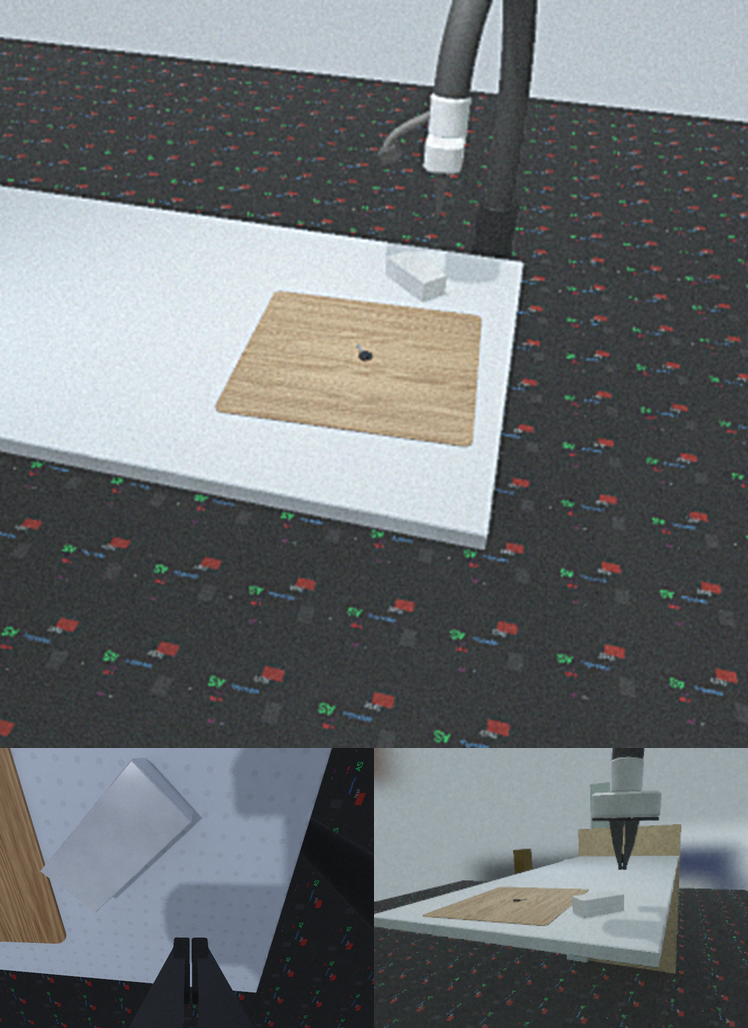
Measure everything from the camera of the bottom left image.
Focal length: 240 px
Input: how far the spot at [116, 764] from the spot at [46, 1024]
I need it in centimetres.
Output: Somewhere around 222.5 centimetres.
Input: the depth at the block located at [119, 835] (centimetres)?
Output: That's 16.5 centimetres.
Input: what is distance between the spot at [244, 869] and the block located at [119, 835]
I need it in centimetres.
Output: roughly 11.0 centimetres
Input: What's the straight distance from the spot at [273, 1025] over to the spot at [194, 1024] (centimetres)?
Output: Around 54.8 centimetres.
